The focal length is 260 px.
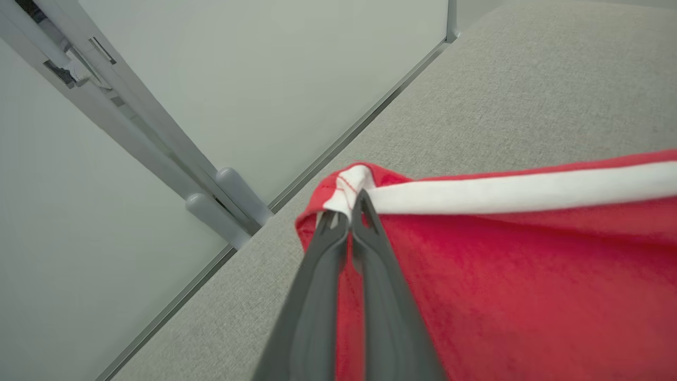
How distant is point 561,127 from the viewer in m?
0.227

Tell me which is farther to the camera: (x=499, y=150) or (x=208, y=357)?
(x=499, y=150)

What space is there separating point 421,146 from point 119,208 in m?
0.435

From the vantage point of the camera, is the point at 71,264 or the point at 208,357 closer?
the point at 208,357

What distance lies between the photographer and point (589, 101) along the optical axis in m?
0.239

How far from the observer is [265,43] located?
427mm

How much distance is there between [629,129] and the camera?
0.681ft

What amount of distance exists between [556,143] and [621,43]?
0.217m

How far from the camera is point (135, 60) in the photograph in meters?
0.319

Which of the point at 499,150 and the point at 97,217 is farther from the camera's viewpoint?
the point at 97,217

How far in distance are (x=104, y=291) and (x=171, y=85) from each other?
13.92 inches

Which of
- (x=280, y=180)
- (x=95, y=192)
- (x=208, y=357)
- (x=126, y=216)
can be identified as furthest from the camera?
(x=280, y=180)

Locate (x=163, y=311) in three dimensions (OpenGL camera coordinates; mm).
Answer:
(-351, -261, -502)

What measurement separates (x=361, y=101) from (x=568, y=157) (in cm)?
51.0

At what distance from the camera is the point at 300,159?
0.599 metres

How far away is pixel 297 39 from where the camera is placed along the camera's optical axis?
0.464 meters

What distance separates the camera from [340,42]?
53.6 centimetres

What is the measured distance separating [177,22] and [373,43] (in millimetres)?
413

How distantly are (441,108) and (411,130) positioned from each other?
47 millimetres

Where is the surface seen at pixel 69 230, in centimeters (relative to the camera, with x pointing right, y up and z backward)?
(-37.6, -6.9, -34.1)

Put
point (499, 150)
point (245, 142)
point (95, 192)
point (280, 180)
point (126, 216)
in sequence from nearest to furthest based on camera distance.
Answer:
point (499, 150)
point (95, 192)
point (126, 216)
point (245, 142)
point (280, 180)

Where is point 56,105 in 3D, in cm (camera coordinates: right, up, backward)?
(-31.7, 8.5, -27.2)

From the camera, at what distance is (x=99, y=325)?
42.1 centimetres
